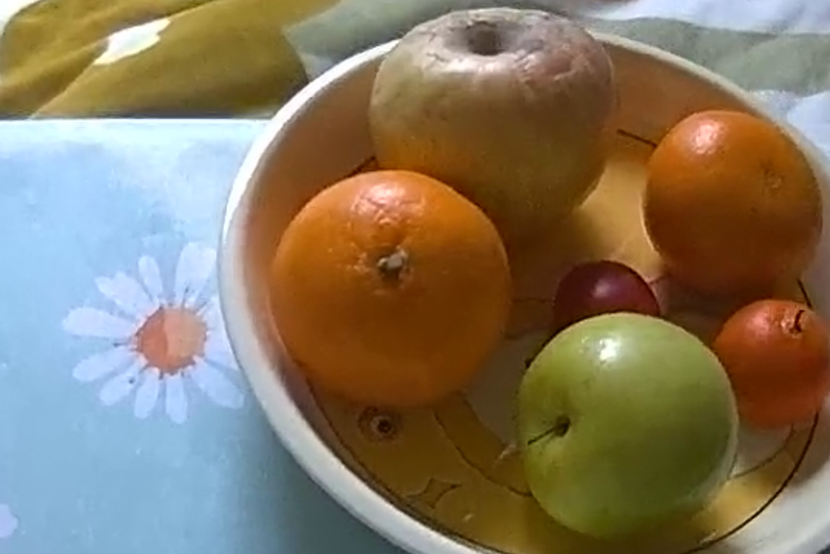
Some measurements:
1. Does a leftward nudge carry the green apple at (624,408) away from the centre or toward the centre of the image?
Toward the centre.
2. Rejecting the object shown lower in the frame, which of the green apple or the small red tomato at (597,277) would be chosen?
The small red tomato.
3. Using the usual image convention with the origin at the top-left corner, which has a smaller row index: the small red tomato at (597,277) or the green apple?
The small red tomato.
